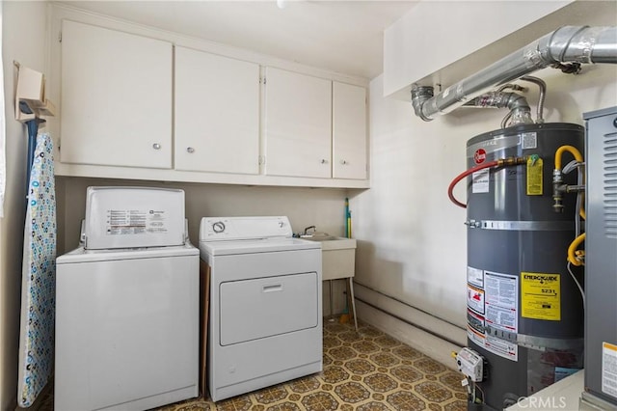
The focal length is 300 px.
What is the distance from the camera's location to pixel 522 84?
168cm

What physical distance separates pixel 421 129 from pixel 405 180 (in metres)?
0.44

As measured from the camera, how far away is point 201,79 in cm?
222

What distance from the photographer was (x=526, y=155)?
126 centimetres

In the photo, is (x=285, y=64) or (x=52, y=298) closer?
(x=52, y=298)

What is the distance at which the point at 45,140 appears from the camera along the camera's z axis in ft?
5.30

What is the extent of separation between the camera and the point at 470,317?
1.49 meters

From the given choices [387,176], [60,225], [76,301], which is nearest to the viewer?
[76,301]

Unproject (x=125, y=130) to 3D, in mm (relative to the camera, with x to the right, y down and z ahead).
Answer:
(-1219, -498, 1999)

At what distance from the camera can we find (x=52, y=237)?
5.66ft

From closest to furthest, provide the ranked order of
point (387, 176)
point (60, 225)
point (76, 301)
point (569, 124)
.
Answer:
1. point (569, 124)
2. point (76, 301)
3. point (60, 225)
4. point (387, 176)

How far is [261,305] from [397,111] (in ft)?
6.45

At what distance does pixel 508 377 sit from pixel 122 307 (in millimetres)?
1921

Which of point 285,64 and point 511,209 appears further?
point 285,64

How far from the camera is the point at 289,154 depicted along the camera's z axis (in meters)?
2.57

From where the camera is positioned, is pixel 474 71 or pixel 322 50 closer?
pixel 474 71

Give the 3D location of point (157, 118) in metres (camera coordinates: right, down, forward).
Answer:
(-1.05, -0.61, 2.09)

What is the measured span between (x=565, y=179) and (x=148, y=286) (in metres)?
2.06

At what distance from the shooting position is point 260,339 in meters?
1.88

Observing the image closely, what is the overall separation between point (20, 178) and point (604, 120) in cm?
255

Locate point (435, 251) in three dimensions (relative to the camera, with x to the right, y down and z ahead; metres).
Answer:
(0.96, 0.35, 2.27)

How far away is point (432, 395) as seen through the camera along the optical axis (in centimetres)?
182

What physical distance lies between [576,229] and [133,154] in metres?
2.41
